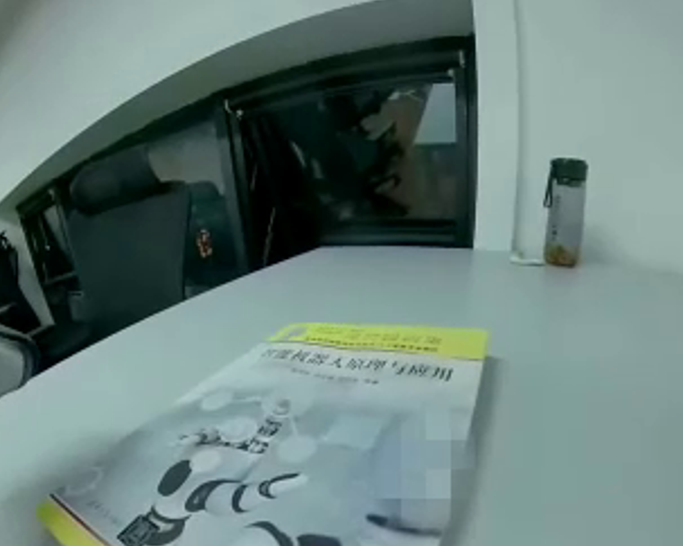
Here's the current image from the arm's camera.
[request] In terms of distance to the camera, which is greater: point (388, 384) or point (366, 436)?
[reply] point (388, 384)
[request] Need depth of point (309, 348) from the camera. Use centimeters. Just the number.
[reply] 26.3
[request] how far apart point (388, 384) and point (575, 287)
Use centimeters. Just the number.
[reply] 40.1
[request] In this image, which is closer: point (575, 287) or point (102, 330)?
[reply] point (575, 287)
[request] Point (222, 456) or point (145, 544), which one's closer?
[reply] point (145, 544)
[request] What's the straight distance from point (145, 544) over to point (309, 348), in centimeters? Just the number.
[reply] 18.4
